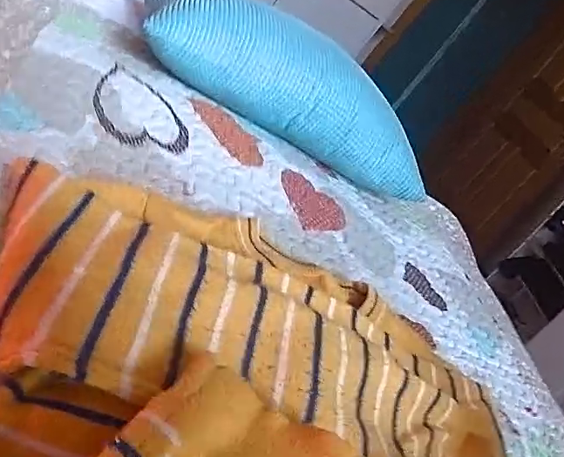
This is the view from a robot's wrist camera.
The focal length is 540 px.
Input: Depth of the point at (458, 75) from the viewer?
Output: The point at (458, 75) sits about 129.6 in away.
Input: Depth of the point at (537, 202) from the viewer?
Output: The point at (537, 202) sits about 101.8 in away.
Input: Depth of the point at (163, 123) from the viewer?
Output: The point at (163, 123) sits about 20.3 in away.
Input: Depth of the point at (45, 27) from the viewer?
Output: The point at (45, 27) sits about 20.2 in away.
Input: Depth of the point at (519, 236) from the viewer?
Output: The point at (519, 236) sits about 102.1 in away.
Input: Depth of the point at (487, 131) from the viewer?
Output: The point at (487, 131) sits about 122.6 in away.
